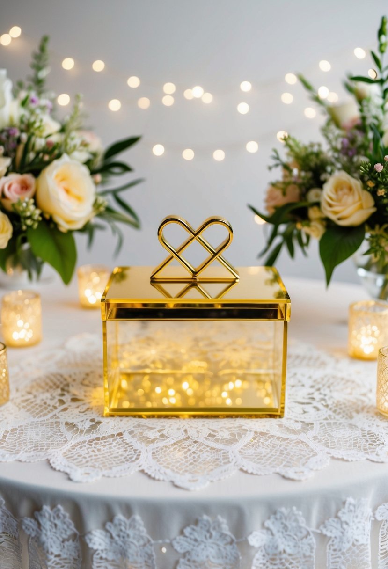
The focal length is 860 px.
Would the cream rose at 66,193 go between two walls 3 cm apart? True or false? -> False.
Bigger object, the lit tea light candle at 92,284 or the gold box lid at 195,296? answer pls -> The gold box lid is bigger.
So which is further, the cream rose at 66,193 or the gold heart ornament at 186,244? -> It's the cream rose.
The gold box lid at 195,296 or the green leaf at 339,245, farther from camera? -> The green leaf is deeper.
